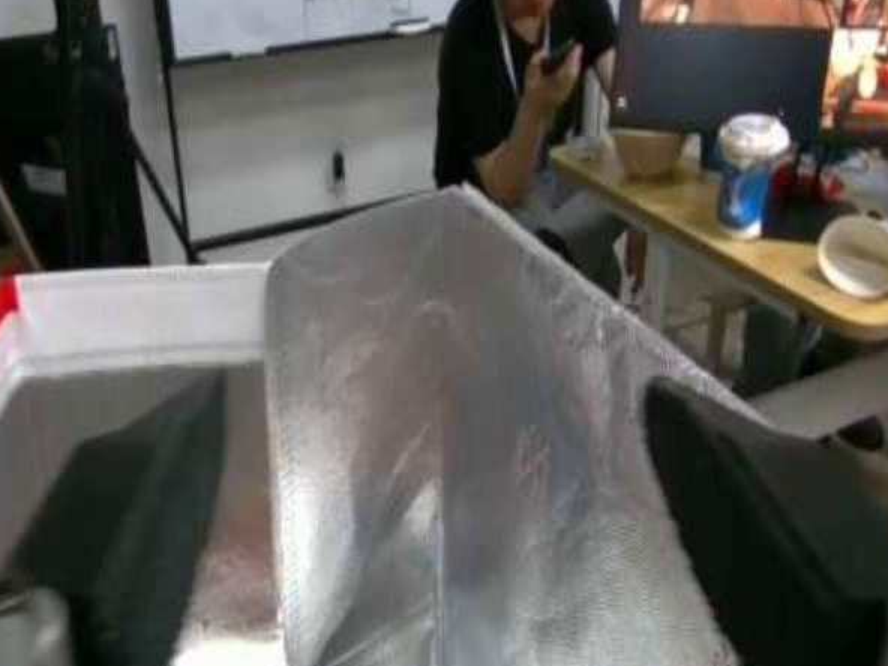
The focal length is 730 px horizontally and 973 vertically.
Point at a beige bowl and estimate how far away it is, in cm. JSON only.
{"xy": [654, 158], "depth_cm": 131.7}
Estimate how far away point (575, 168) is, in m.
1.454
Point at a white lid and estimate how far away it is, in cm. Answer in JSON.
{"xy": [749, 138], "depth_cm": 101.4}
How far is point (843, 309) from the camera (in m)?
0.926
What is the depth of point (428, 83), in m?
2.883
